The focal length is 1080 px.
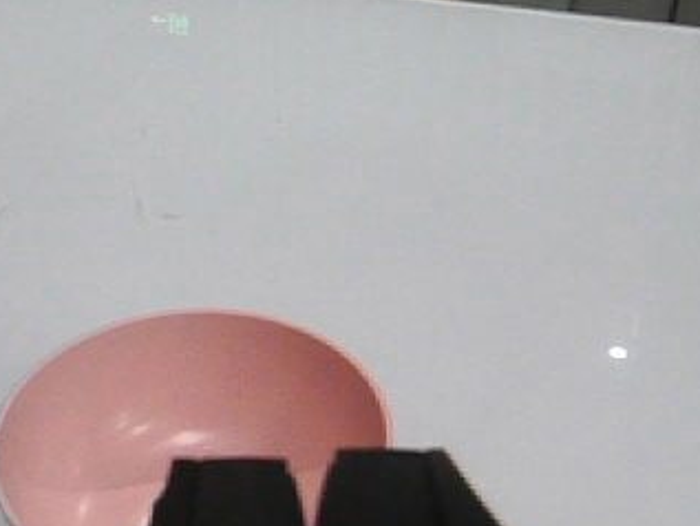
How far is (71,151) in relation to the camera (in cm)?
64.2

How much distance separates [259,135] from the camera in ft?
2.20

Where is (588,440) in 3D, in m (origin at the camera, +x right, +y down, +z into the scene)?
(0.097, 0.072, 0.452)

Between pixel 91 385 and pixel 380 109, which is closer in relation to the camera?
pixel 91 385

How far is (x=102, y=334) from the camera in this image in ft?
1.30

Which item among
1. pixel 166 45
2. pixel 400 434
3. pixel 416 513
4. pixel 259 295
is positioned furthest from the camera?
pixel 166 45

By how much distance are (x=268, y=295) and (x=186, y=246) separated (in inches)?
2.38

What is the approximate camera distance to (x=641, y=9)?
121.0 cm

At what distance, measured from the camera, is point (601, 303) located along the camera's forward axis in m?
0.53

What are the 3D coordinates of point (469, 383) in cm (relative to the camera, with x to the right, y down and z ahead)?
(5.2, 5.2, 47.9)

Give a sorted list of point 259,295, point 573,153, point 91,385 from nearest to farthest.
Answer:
point 91,385 < point 259,295 < point 573,153

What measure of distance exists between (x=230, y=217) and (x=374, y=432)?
230mm

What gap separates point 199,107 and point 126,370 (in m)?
0.33

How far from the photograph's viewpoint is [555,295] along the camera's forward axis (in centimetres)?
54.0

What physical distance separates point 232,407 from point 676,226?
0.972 ft

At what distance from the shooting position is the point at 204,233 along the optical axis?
0.57 metres

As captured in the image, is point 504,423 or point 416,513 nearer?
point 416,513

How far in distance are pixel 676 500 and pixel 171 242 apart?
27.6 centimetres

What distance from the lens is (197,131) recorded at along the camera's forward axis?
0.67 metres

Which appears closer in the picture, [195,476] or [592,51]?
[195,476]

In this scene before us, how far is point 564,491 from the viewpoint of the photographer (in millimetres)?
427

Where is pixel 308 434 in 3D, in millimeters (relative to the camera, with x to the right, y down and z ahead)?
(-16, 64, 408)

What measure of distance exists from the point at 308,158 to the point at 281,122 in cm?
5.0
